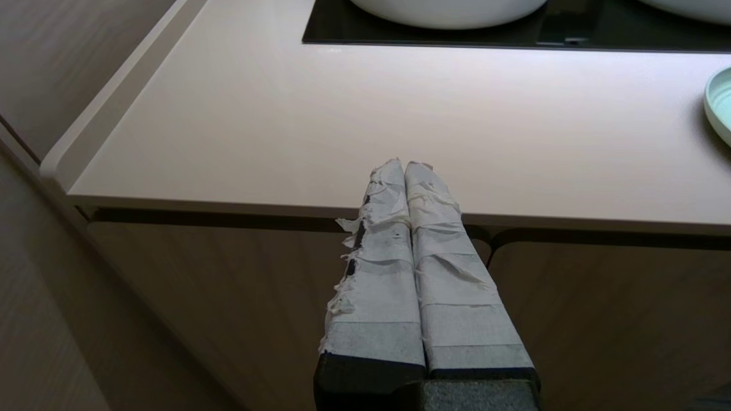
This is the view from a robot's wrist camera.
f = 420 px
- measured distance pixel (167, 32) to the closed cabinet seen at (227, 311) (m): 0.352
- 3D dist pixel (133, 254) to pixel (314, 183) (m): 0.213
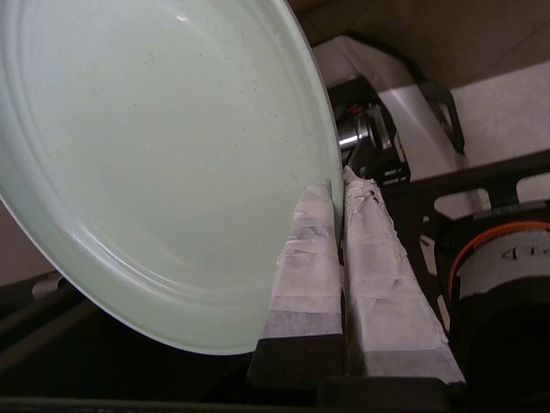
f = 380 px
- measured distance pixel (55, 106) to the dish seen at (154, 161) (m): 0.057
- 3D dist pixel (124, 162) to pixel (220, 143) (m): 0.063
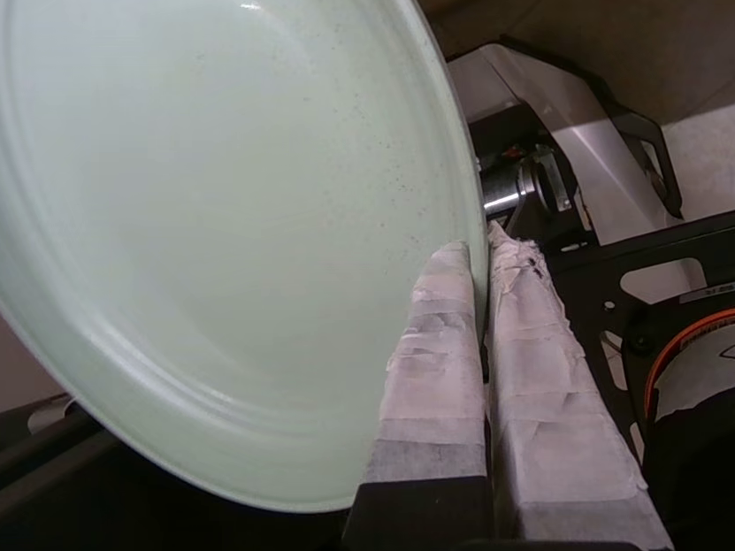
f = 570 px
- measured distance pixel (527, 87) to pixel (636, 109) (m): 0.259
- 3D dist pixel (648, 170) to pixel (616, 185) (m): 0.078
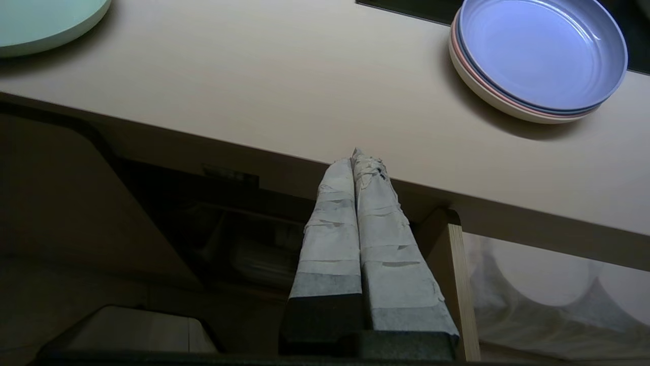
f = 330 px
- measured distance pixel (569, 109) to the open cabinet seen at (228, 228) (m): 0.793
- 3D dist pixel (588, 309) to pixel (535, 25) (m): 0.663
